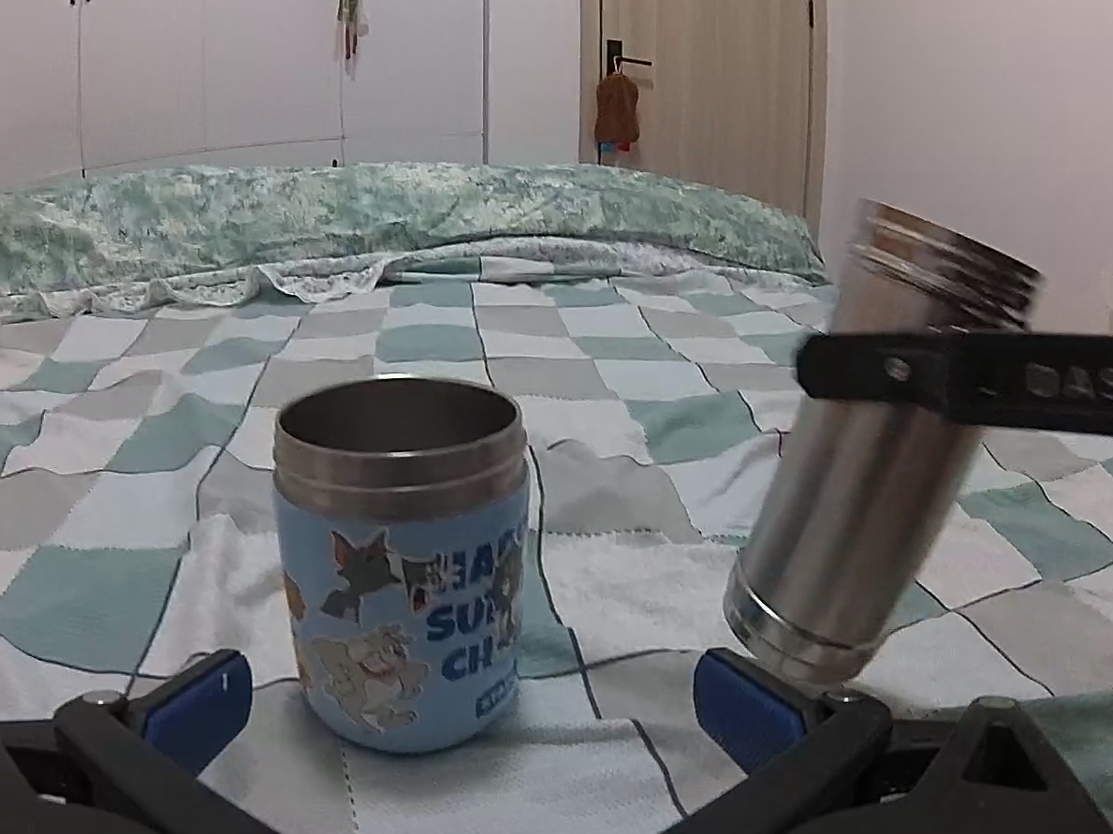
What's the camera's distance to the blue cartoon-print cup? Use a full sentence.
The camera is separated from the blue cartoon-print cup by 186 mm.

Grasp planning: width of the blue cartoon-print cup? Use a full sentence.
The breadth of the blue cartoon-print cup is about 75 mm.

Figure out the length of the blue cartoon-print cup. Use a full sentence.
In real life, the blue cartoon-print cup is about 130 mm long.

